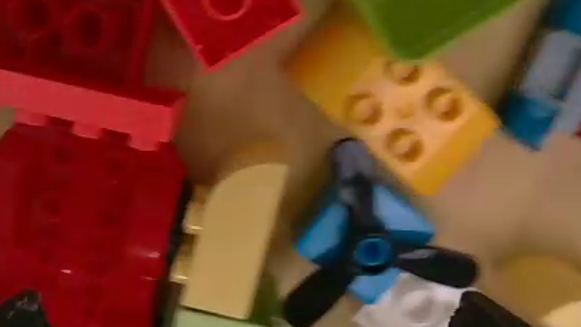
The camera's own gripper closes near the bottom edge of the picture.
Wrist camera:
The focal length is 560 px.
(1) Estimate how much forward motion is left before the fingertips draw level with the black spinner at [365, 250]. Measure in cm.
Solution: Roughly 6.5cm.
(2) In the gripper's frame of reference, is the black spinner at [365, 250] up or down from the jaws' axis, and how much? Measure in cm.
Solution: 3.7cm down.
